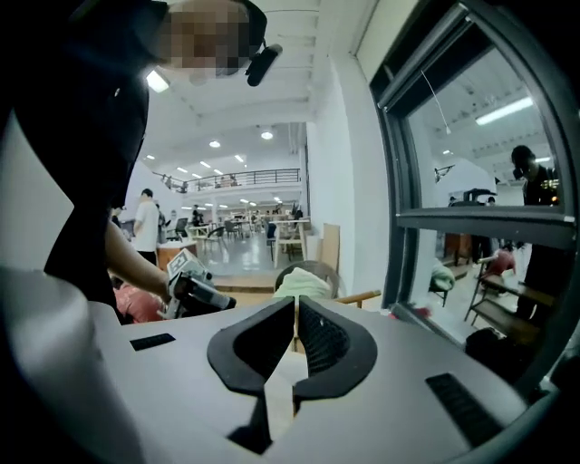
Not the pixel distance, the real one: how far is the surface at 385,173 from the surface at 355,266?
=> 24.9 inches
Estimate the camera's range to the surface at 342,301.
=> 16.8 inches
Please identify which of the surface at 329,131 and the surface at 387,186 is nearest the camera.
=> the surface at 387,186
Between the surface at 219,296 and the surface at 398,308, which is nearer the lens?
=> the surface at 219,296
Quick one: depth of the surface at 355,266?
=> 31.9 inches
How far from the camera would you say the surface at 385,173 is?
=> 29.4 inches
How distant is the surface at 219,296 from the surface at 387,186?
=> 39.0 inches
